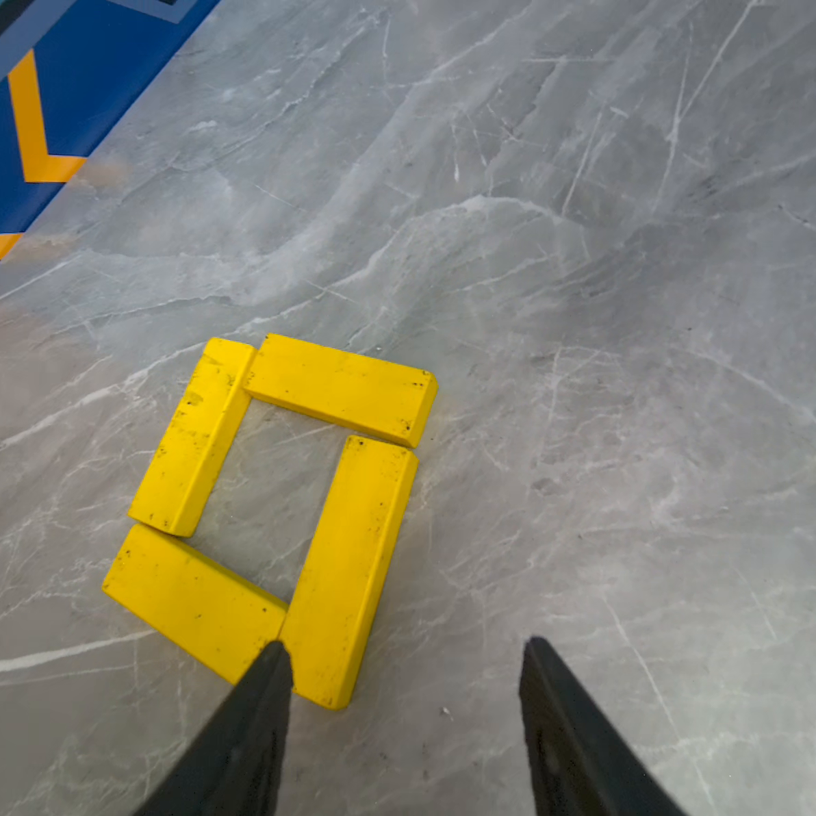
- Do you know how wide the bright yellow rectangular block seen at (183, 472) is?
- ~3.2 cm
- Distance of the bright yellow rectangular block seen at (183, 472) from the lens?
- ~21.4 cm
